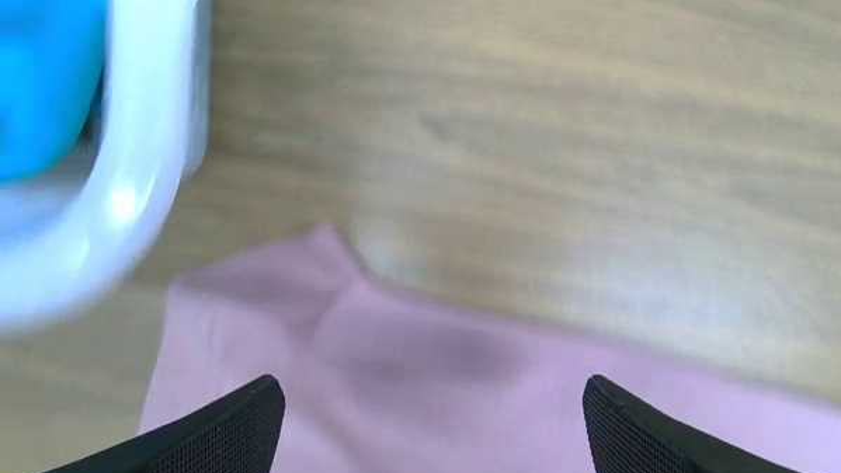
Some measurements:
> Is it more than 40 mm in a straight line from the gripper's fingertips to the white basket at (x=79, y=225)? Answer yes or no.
Yes
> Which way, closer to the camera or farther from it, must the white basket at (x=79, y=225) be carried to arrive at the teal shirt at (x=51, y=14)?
Farther
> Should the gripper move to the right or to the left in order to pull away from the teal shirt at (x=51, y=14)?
Right
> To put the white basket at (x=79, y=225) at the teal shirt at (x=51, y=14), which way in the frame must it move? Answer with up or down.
Up
